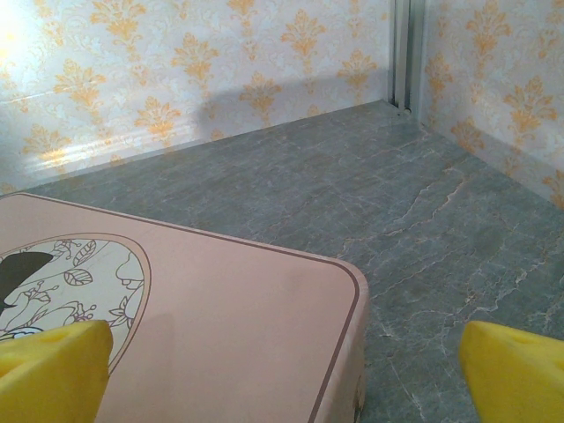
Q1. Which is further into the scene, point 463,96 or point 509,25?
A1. point 463,96

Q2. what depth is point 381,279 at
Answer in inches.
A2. 9.1

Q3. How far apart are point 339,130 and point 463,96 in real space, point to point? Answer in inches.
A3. 6.1

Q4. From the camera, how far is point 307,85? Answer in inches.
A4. 19.1

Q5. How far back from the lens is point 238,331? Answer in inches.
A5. 4.5

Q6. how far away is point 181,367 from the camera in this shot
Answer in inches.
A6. 4.1

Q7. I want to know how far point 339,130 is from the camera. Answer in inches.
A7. 16.7

